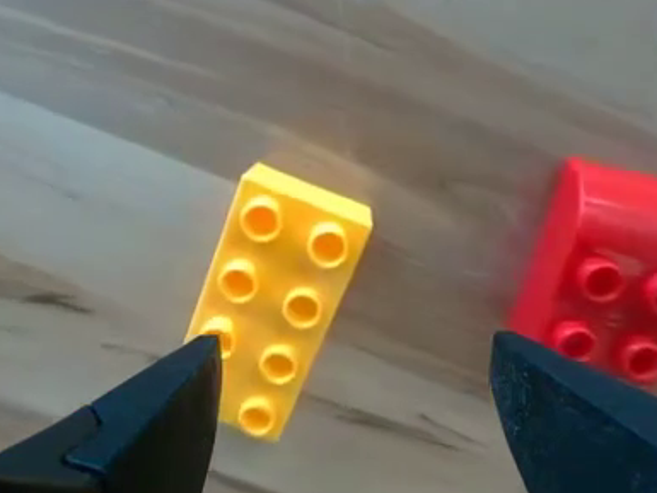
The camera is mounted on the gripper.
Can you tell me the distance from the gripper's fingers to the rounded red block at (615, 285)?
Around 6.2 cm, I'd say.
